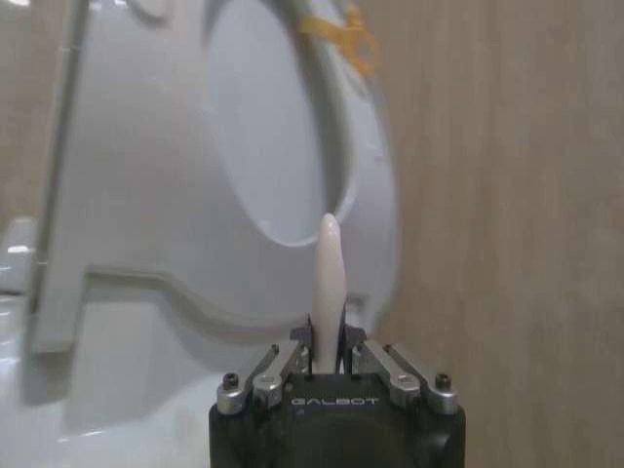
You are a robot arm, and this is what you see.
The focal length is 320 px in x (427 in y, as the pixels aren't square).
**Question:** Checking: how far is the spot at [532, 149] from the spot at [319, 357] (m)? Tell me briefly.
**Answer:** 0.595 metres

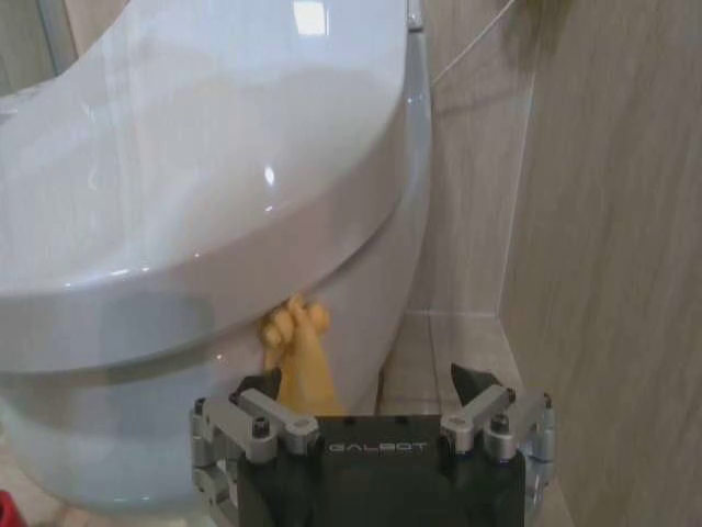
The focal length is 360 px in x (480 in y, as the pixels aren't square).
**Question:** Checking: how far is the spot at [200, 362] from the spot at [245, 230] (m)? Tell me briefly.
**Answer:** 0.055 metres

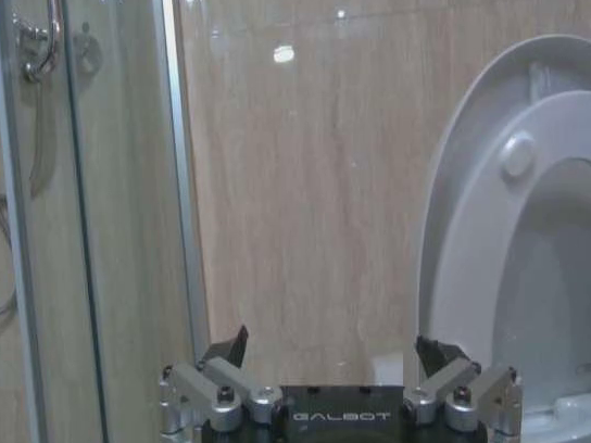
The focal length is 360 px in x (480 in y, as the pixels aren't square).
**Question:** Checking: how far is the spot at [304, 237] from the spot at [129, 414] (m)? Tell me briefly.
**Answer:** 0.445 metres

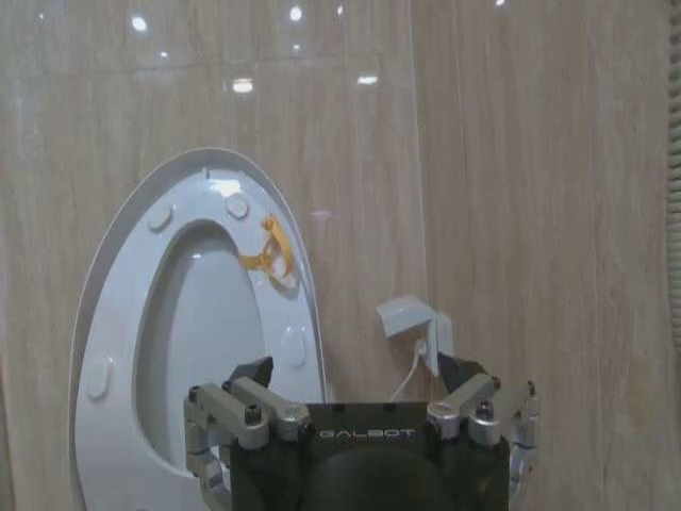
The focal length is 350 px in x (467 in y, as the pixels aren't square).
**Question:** Checking: how far is the spot at [568, 114] from the spot at [399, 228] (m)? Tell me briefly.
**Answer:** 0.517 metres

